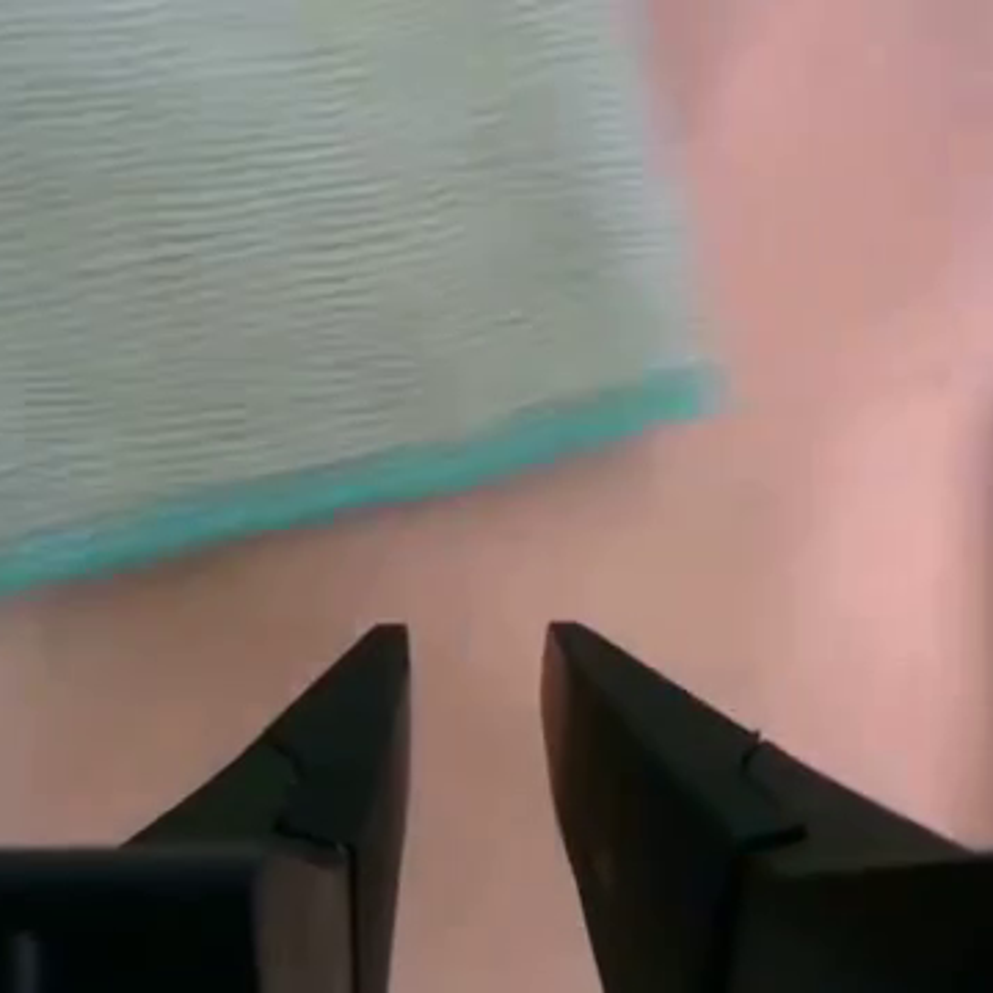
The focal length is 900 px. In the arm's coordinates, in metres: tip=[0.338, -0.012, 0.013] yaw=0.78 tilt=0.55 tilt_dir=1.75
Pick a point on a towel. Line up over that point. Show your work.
Towel: pixel (20, 293)
Going straight down, the gripper lands at: (425, 653)
Offset right in the image ~ -0.053 m
Offset up in the image ~ 0.046 m
Image right, in the arm's axes = (cos(yaw), sin(yaw)) = (cos(0.78), sin(0.78)) = (0.711, 0.703)
Image up, in the arm's axes = (-sin(yaw), cos(yaw)) = (-0.703, 0.711)
Move = offset right * image right + offset up * image up = -0.053 * (0.711, 0.703) + 0.046 * (-0.703, 0.711) = (-0.070, -0.005) m
Goal = tip + move = (0.338, -0.012) + (-0.070, -0.005) = (0.268, -0.017) m
Distance to move = sqrt((-0.070)**2 + (-0.005)**2) = 0.070 m
Lined up before moving (within 0.02 m)? 0.070 >= 0.02, so no
